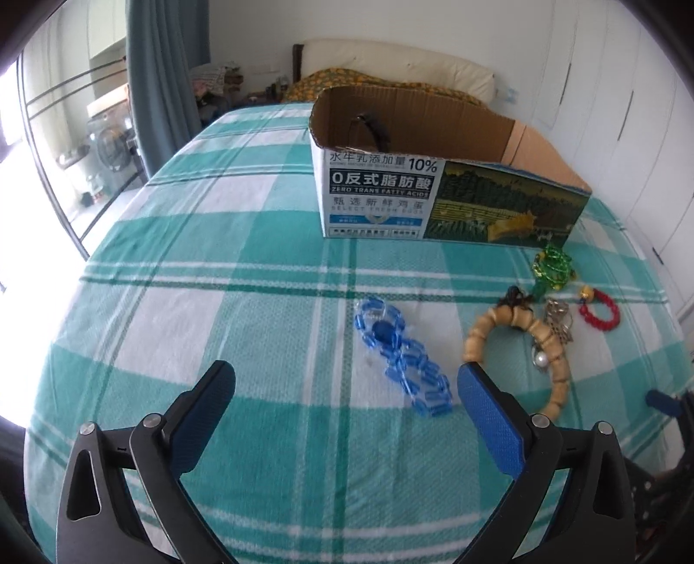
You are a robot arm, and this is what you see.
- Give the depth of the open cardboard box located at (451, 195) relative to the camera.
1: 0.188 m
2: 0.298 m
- 1
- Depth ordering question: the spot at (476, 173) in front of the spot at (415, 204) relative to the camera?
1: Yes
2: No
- 1
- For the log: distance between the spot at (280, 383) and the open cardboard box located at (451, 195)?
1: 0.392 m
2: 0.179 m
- 2
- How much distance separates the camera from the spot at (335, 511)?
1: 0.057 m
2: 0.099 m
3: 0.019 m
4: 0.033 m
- 2
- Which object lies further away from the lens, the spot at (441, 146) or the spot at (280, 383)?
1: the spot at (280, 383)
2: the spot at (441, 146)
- 2
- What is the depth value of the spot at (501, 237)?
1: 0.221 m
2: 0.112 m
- 1
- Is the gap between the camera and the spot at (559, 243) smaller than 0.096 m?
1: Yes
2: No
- 2
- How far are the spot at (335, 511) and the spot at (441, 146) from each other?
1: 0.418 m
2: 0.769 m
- 1
